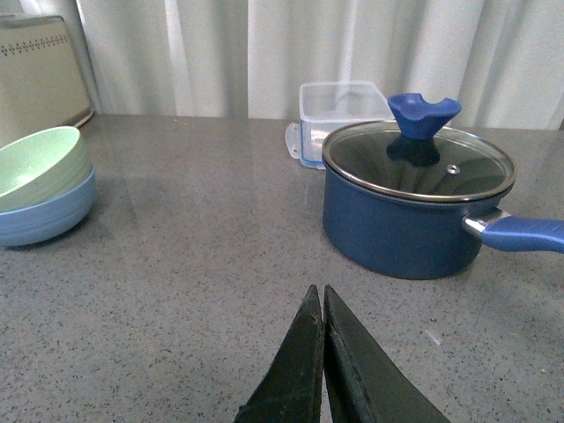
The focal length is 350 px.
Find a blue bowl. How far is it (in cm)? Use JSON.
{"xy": [30, 225], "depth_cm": 31.1}
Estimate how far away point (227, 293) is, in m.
0.294
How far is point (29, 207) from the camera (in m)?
0.301
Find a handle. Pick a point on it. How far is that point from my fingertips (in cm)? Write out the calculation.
Where the fingertips would meet: pixel (309, 294), depth ≈ 10.0 cm
Handle: pixel (419, 119), depth ≈ 28.3 cm
Forward = object depth - fingertip depth = 28.3 - 10.0 = 18.3 cm
Right of the fingertips ≈ 10.3 cm
Down from the fingertips ≈ -10.1 cm
Straight-line distance = sqrt(forward^2 + right^2 + down^2) = sqrt(18.3^2 + 10.3^2 + (-10.1)^2) = 23.3 cm
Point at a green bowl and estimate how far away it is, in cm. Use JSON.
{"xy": [46, 154], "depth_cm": 39.0}
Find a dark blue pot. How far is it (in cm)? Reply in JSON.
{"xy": [400, 238], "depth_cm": 28.1}
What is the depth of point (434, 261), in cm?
29.1
